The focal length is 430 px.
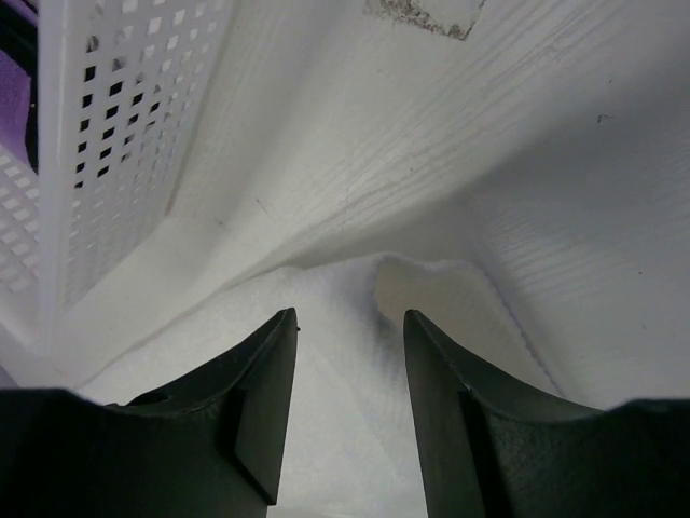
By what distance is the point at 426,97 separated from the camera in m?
0.166

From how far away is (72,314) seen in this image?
48.4cm

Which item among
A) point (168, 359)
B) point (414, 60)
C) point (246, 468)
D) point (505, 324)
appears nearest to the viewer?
point (246, 468)

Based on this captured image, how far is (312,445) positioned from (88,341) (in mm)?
326

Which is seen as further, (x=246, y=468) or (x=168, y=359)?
(x=168, y=359)

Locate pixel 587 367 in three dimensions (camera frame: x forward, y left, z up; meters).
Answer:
(0.184, -0.102, -0.044)

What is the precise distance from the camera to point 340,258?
229 mm

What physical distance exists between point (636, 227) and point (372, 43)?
12.1cm

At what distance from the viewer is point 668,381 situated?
168 millimetres

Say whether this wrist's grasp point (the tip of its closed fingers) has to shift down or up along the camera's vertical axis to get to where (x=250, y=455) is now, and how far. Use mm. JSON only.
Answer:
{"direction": "down", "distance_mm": 19}

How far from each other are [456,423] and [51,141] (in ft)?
0.446

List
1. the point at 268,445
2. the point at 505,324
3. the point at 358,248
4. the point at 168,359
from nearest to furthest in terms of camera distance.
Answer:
1. the point at 268,445
2. the point at 505,324
3. the point at 358,248
4. the point at 168,359

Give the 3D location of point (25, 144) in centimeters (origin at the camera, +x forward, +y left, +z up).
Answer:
(23.0, 18.0, 6.7)

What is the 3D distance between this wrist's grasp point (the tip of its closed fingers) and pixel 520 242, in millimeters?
79

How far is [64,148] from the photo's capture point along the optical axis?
0.127 metres

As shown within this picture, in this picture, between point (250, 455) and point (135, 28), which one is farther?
point (135, 28)

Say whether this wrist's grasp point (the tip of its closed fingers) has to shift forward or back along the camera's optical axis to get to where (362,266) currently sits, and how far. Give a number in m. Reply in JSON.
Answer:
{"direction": "forward", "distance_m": 0.064}

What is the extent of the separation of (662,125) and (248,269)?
0.223 meters

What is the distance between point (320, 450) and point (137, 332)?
0.710ft

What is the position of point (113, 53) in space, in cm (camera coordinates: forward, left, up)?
(12.4, 7.1, 6.3)

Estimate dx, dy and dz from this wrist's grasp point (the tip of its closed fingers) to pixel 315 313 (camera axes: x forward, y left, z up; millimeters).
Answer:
(96, 21, -10)

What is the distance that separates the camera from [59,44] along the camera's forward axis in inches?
4.09

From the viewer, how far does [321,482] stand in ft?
1.184

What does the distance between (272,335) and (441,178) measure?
4.11 inches

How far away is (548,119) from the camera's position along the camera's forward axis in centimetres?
14.8

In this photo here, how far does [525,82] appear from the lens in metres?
0.146

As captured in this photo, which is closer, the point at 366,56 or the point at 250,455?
the point at 250,455
